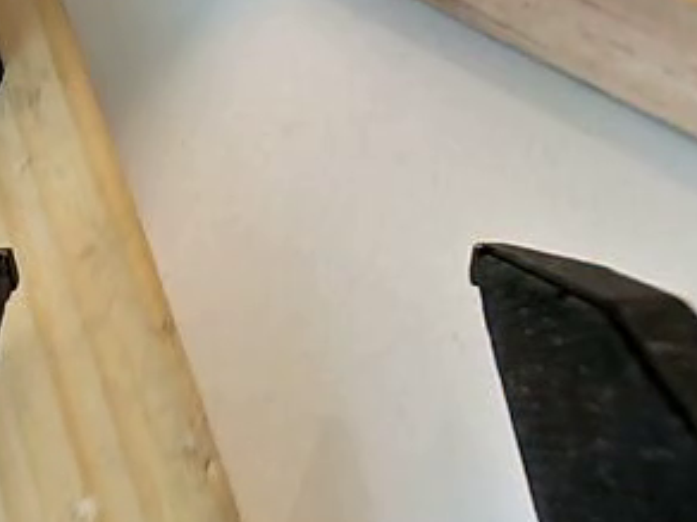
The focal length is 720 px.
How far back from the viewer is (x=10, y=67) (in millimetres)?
115

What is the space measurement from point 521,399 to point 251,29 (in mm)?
93

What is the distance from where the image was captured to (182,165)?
0.134 metres

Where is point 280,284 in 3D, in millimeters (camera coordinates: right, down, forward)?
(-12, 4, 129)

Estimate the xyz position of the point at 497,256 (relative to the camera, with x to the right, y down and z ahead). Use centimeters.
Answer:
(1.8, -0.1, 9.6)

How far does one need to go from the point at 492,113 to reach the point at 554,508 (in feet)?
0.276

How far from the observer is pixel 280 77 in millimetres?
143

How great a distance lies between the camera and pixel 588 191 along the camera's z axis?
143 millimetres

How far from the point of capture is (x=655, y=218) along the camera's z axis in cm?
14.4

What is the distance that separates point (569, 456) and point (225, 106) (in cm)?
9.0

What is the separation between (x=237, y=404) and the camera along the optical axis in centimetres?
12.0

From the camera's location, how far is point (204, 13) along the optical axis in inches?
5.70

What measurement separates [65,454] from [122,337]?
18 millimetres

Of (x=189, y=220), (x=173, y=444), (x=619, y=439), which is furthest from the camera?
(x=189, y=220)

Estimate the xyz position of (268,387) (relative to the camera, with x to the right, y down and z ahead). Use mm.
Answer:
(-14, 21, 121)

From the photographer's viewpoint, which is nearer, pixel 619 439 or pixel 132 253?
pixel 619 439

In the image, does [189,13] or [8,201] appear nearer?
[8,201]

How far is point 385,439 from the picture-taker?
12.2cm

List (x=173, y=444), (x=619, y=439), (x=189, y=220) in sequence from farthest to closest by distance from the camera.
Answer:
(x=189, y=220) > (x=173, y=444) > (x=619, y=439)

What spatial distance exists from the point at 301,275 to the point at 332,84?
0.134 ft

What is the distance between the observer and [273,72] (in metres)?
0.143

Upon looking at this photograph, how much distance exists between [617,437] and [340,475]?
0.056 m

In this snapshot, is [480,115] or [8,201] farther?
[480,115]
